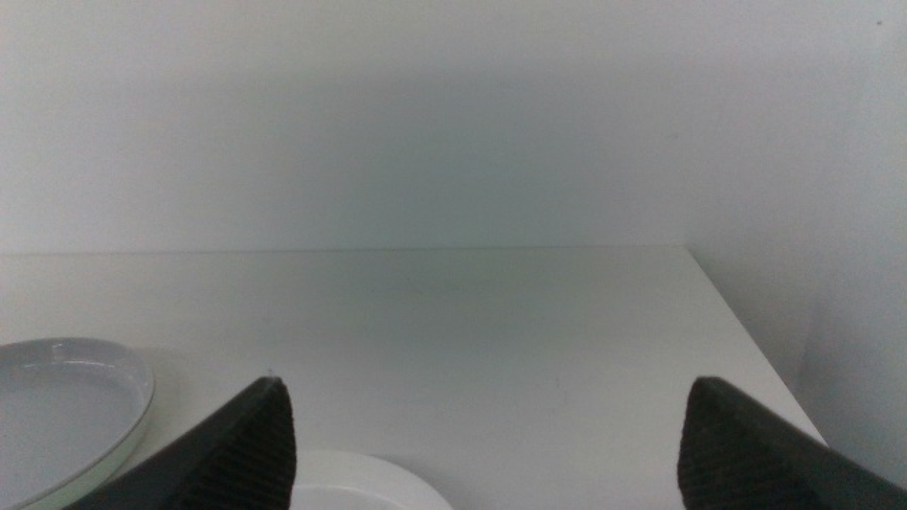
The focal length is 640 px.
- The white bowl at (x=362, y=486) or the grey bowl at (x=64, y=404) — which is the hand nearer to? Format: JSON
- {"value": "white bowl"}
